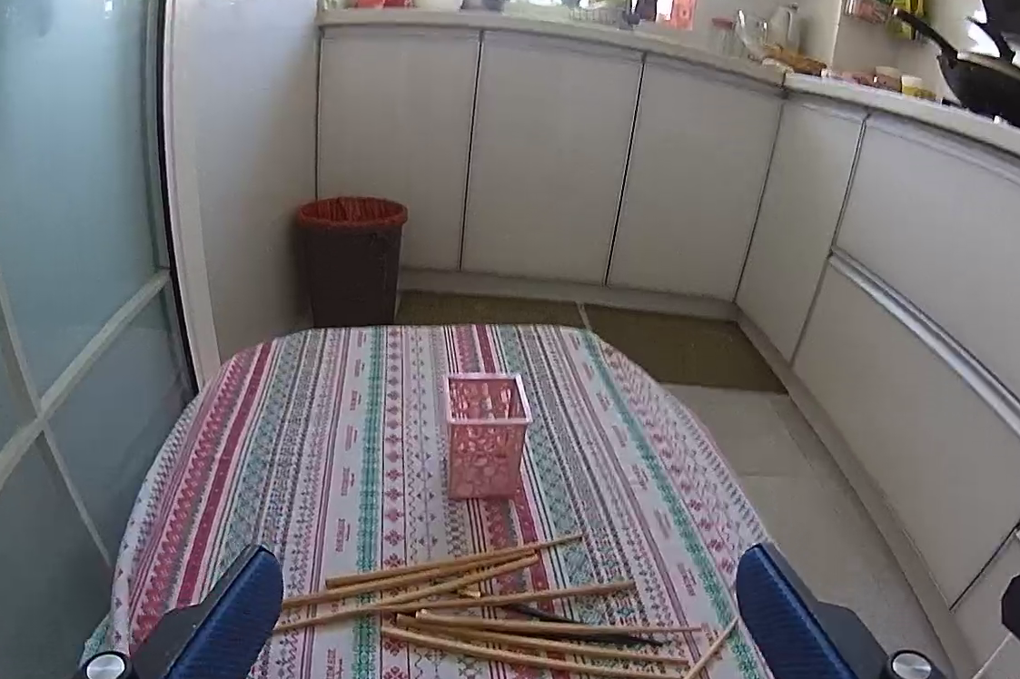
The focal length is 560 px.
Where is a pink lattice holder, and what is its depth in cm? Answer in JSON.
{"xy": [484, 402], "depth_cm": 54.7}
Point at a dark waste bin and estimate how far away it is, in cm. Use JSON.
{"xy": [348, 234], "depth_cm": 113.4}
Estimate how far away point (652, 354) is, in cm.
139.3
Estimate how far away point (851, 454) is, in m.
0.997
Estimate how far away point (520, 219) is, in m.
1.417
